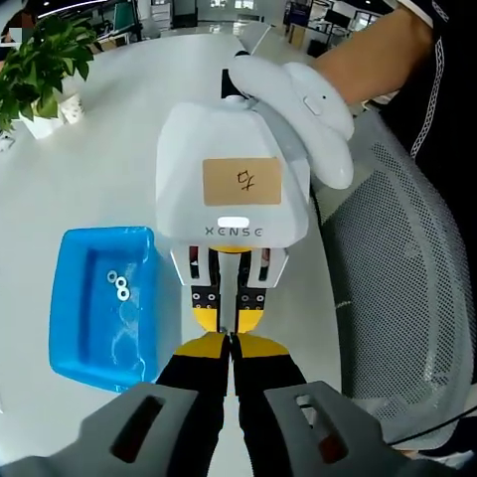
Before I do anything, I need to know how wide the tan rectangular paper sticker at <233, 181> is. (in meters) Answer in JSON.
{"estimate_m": 0.015}

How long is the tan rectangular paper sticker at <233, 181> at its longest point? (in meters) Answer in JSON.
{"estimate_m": 0.025}

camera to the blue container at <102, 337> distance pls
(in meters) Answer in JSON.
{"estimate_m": 0.194}

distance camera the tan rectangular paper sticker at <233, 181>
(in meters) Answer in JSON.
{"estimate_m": 0.066}

